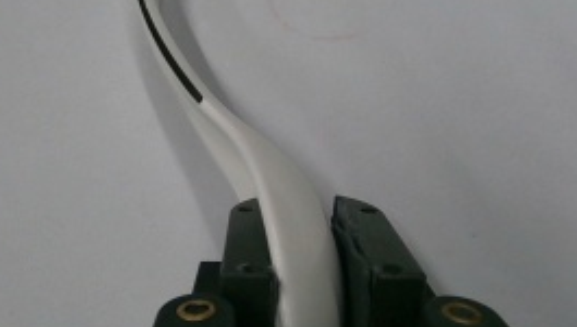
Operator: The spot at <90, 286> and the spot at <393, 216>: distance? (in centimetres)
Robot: Approximately 7.5 centimetres.
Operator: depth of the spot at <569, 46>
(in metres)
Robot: Approximately 0.130 metres.
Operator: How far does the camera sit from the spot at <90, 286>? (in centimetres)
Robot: Approximately 11.1 centimetres.
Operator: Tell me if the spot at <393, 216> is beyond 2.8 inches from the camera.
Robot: Yes.
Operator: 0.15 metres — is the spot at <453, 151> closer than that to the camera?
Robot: Yes.
